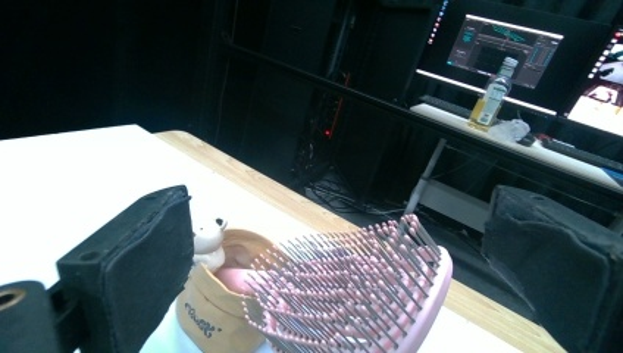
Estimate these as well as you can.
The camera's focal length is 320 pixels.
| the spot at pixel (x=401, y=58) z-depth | 4.9ft |
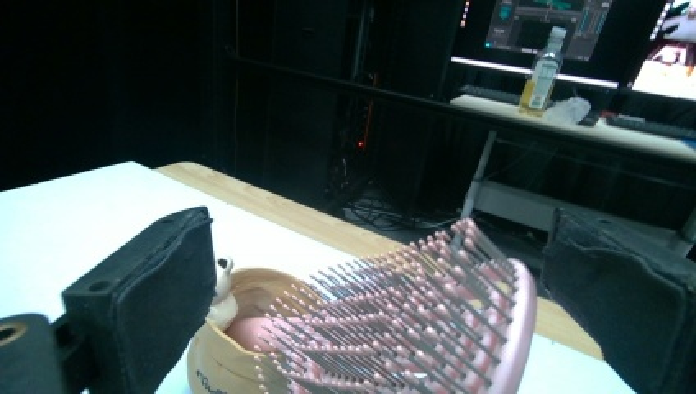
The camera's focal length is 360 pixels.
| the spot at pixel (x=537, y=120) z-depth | 3.5ft |
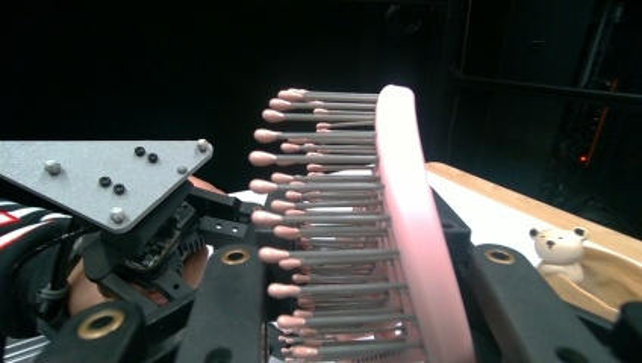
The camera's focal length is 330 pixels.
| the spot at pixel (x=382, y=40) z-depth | 4.2ft |
